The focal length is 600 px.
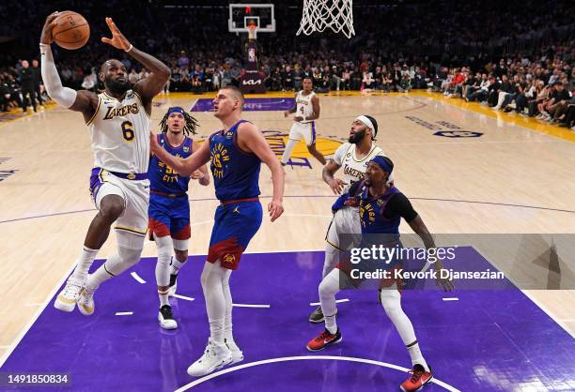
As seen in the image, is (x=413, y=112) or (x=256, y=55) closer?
(x=413, y=112)

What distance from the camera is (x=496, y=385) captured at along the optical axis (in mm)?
4266

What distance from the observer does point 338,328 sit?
16.6 feet

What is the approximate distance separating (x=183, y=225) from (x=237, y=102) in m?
1.51

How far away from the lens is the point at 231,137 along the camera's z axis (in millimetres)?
4344

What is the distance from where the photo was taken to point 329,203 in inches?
368

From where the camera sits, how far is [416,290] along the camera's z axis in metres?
5.98

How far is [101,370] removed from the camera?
4.52 metres

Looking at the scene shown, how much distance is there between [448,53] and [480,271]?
28430 mm

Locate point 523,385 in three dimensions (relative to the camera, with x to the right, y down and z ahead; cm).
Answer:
(169, 136, 425)

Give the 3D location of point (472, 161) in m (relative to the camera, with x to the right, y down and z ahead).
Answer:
(3.84, -0.71, 12.39)

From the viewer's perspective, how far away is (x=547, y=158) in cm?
1240

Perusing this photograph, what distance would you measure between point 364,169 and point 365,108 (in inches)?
668

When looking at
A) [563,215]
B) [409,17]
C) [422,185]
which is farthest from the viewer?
[409,17]

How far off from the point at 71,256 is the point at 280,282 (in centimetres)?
263

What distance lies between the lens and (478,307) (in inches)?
219

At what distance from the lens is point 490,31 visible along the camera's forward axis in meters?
34.7

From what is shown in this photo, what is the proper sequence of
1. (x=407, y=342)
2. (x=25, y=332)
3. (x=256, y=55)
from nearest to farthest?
1. (x=407, y=342)
2. (x=25, y=332)
3. (x=256, y=55)

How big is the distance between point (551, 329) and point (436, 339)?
3.36ft

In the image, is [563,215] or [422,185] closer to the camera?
[563,215]

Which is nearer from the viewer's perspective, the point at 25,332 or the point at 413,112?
the point at 25,332

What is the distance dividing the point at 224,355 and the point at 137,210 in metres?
1.38

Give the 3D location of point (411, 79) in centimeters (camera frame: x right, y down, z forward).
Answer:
(618, -581, 2958)
